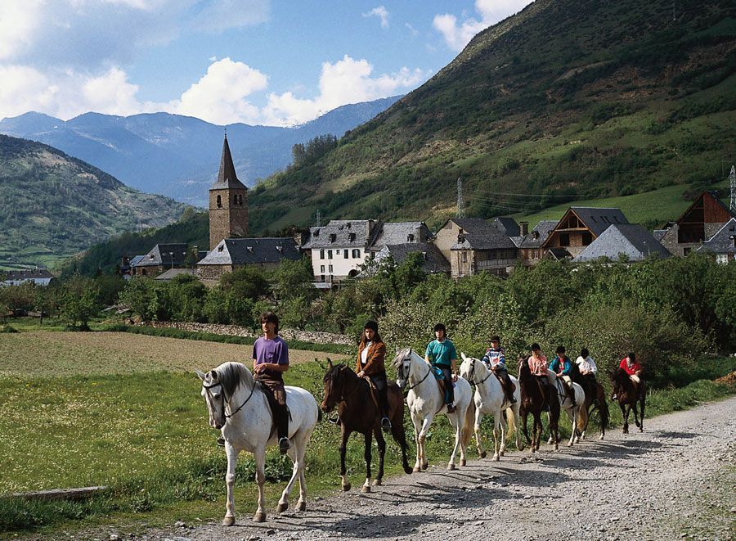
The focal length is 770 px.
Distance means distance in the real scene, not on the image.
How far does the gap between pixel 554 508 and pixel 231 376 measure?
6.33 meters

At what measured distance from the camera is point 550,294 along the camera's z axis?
5619 cm

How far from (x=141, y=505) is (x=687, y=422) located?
19538 millimetres

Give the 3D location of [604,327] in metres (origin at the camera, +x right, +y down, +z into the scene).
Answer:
(12.55, 3.03, 40.81)

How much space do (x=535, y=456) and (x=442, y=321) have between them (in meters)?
12.6

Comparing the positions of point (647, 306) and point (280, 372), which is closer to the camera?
point (280, 372)

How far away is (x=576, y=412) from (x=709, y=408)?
35.6ft

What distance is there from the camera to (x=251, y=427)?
1316 cm

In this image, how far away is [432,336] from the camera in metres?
29.7

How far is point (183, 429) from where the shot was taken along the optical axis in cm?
2869

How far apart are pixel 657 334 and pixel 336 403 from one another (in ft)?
101

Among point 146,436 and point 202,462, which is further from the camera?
point 146,436

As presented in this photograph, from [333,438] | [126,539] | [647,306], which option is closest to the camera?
[126,539]

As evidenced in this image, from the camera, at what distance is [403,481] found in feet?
54.5

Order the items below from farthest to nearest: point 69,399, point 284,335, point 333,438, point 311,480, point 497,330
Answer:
1. point 284,335
2. point 69,399
3. point 497,330
4. point 333,438
5. point 311,480

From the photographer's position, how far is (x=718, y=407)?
1222 inches

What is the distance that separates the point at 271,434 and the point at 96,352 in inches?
2327

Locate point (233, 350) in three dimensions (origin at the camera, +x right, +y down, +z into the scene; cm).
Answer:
(-1233, 735, 7056)

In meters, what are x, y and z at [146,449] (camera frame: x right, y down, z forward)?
(-7.04, 5.70, 24.52)

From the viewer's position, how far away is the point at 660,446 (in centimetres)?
2139

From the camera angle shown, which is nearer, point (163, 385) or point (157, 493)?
point (157, 493)

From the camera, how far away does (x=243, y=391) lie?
1310cm

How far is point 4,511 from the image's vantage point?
12375mm
